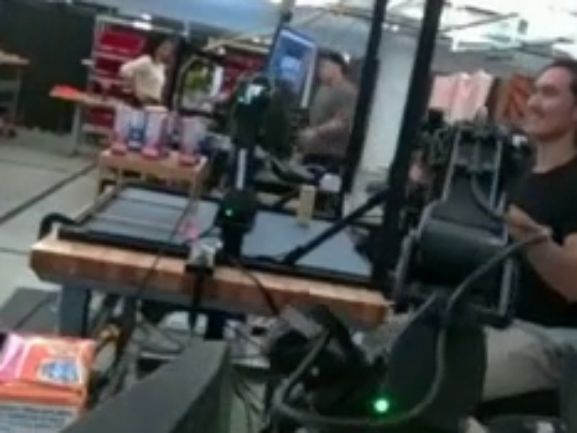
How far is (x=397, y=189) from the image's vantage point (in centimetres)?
197.6

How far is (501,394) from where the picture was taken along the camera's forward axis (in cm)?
231.7

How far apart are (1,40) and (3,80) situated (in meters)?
0.291

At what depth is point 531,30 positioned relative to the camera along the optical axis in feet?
16.763

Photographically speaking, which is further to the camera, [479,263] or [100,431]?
[479,263]

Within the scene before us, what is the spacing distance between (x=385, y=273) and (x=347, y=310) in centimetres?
23.5

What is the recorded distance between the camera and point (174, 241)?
1.966 meters

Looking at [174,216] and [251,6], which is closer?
[174,216]

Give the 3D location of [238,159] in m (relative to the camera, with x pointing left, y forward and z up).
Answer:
(0.120, 2.029, 0.141)

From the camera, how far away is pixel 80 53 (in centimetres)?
596.6

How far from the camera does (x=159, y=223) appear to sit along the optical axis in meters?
2.139

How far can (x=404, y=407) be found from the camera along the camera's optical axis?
1.730 feet

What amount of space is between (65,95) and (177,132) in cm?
397.6

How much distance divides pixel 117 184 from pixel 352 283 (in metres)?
0.965

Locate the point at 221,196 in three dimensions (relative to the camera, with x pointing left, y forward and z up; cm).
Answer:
(16.1, 199.9, 4.8)

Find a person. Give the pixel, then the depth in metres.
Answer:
(558, 211), 2.164 metres

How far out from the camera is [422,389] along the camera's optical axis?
0.529 m
